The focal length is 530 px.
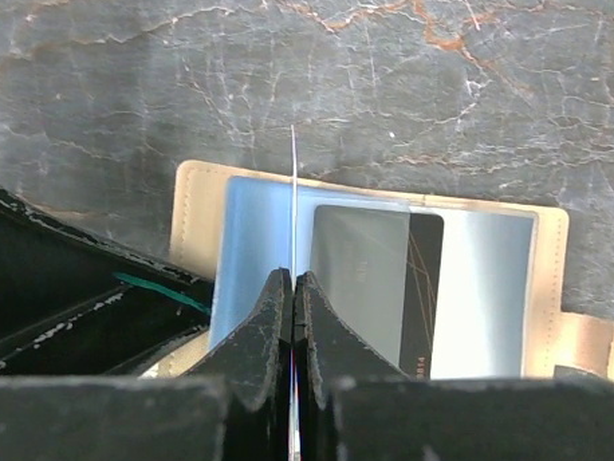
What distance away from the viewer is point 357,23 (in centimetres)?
21.9

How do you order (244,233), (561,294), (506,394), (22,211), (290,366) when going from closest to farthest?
(506,394)
(290,366)
(22,211)
(244,233)
(561,294)

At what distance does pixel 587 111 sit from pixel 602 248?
0.057 m

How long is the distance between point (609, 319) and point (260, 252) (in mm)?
145

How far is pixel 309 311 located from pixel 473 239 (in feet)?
0.408

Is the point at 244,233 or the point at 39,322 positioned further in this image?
the point at 244,233

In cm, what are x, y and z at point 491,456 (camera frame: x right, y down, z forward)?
(1.1, 1.4, 3.2)

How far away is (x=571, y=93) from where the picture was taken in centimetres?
21.6

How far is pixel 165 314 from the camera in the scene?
16.4cm

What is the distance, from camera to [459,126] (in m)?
0.217

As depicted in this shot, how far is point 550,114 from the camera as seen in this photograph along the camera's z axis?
0.216 meters

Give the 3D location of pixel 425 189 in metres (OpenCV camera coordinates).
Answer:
(0.049, -0.017, 0.218)

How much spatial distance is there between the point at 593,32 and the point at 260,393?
8.57 inches

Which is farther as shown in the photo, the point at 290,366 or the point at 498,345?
the point at 498,345

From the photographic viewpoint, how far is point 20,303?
135 mm

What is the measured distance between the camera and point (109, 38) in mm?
221

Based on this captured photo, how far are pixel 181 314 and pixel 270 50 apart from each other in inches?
4.62

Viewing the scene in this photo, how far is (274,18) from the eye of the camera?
220 millimetres

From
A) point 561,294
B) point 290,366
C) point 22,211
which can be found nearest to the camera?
point 290,366

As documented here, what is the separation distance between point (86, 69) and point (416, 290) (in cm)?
16.7

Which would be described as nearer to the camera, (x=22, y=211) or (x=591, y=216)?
(x=22, y=211)

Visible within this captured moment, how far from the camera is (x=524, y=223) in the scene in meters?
0.215

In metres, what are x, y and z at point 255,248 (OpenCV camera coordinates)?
(-0.018, 0.006, 0.185)
